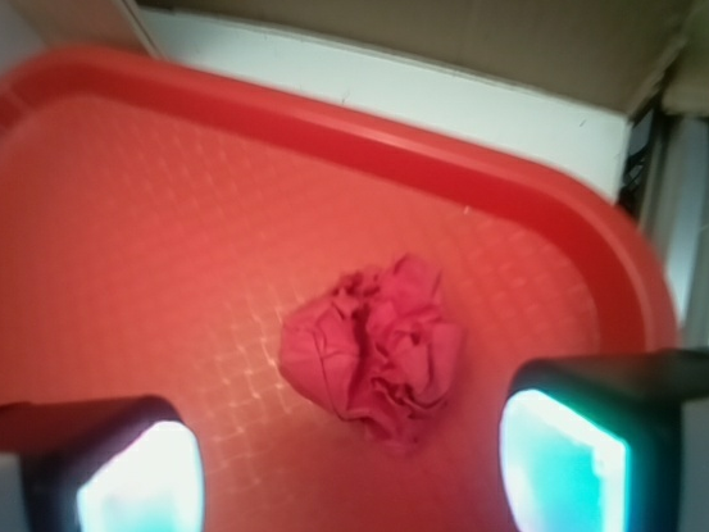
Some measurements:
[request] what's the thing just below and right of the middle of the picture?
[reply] a crumpled wad, looks like paper or a napkin
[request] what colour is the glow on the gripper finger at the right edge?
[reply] cyan-green
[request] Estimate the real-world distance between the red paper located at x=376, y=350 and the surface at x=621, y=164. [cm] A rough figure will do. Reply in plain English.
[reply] The distance from the red paper located at x=376, y=350 to the surface at x=621, y=164 is 13 cm.
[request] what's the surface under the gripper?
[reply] a textured plastic tray with a raised rim
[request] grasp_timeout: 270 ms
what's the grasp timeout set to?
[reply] 270 ms
